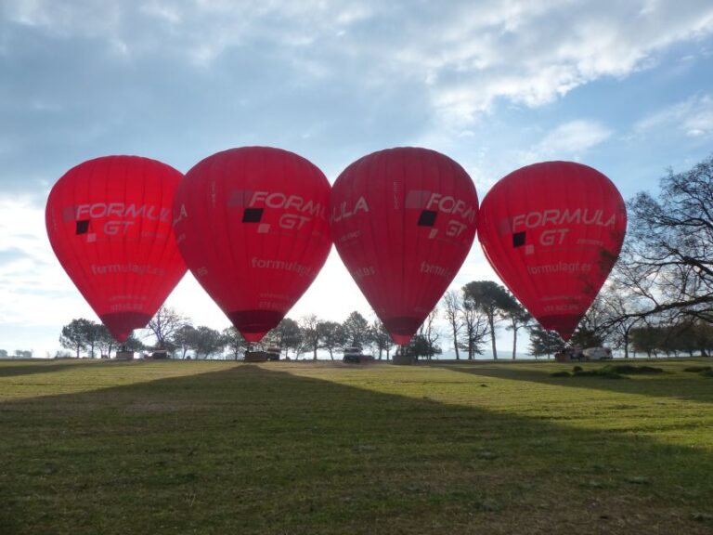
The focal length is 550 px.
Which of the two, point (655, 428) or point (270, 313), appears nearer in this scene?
point (655, 428)

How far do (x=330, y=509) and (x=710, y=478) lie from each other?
4538 millimetres

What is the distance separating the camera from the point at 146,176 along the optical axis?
33750mm

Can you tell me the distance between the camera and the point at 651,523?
5.12 m

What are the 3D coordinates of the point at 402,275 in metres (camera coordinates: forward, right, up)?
(28.19, 2.34, -0.40)

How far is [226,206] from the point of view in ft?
94.5

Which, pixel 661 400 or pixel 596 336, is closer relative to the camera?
pixel 661 400

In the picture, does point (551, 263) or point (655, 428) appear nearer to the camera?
point (655, 428)

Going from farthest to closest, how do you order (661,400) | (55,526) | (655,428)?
(661,400) → (655,428) → (55,526)

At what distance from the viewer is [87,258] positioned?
3269cm

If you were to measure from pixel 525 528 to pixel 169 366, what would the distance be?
3336cm

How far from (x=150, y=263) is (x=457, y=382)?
21155mm

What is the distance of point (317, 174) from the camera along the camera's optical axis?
105 feet

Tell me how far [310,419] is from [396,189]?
61.8ft

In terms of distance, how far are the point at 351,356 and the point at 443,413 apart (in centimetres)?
4003

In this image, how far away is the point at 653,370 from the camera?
2738cm

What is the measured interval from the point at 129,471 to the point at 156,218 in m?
28.9

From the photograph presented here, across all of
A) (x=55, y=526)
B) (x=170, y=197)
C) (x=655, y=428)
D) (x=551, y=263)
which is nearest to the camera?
(x=55, y=526)

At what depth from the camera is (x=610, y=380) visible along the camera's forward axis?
22.4 meters

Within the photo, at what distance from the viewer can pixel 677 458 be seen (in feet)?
24.6

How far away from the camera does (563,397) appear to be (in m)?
15.2

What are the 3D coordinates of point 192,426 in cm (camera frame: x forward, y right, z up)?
(977, -290, -282)

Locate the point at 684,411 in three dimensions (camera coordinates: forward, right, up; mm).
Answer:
(12211, 7254, -3191)
